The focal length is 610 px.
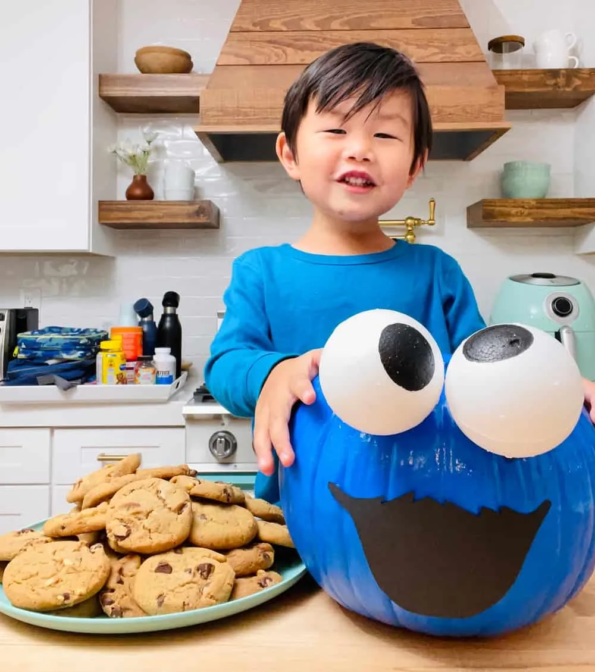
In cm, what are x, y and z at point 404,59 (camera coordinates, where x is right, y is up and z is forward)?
(12, 32, 72)

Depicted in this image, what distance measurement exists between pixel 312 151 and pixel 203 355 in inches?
75.6

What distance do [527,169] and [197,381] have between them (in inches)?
59.2

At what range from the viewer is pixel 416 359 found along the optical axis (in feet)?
1.17

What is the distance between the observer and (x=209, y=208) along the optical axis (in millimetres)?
2256

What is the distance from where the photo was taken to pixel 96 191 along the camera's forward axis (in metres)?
2.24

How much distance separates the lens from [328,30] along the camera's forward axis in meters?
2.05

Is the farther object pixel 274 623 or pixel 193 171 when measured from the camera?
pixel 193 171

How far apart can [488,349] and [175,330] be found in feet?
6.67

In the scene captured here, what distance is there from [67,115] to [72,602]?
205 cm

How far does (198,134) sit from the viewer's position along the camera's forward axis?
2.00 meters

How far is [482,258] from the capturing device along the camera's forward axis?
2492 millimetres

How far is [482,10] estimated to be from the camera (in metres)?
2.46

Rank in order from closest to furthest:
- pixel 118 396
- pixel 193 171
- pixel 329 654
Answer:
pixel 329 654
pixel 118 396
pixel 193 171

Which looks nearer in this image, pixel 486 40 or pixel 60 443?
pixel 60 443

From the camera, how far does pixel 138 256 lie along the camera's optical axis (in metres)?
2.50

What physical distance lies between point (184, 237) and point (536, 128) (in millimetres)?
1494

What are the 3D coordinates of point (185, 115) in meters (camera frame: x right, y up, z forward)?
(-0.45, 0.89, 2.49)

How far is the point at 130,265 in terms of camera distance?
250 cm

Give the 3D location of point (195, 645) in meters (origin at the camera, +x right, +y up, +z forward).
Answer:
(-0.07, -0.22, 0.44)

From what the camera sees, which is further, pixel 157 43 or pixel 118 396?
pixel 157 43

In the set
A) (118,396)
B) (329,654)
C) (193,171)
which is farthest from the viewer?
(193,171)

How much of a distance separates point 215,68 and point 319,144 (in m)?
1.55
